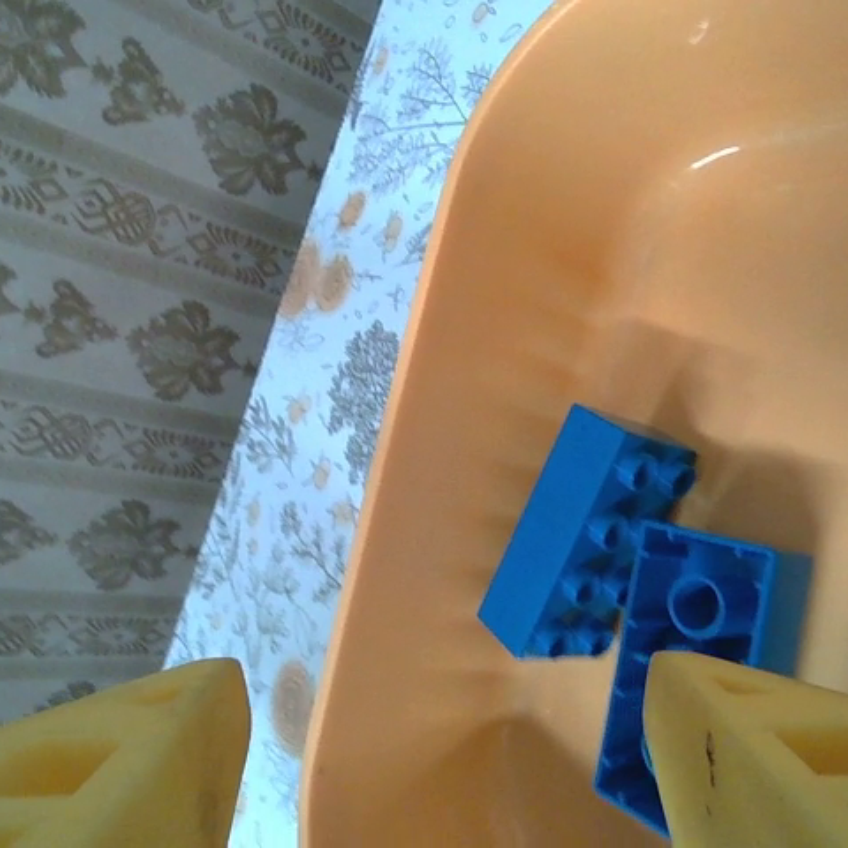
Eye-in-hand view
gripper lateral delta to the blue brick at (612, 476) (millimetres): right 40
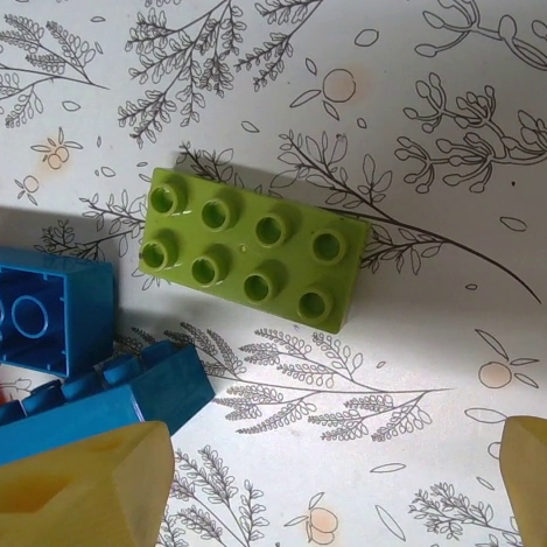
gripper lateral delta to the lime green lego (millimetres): left 16
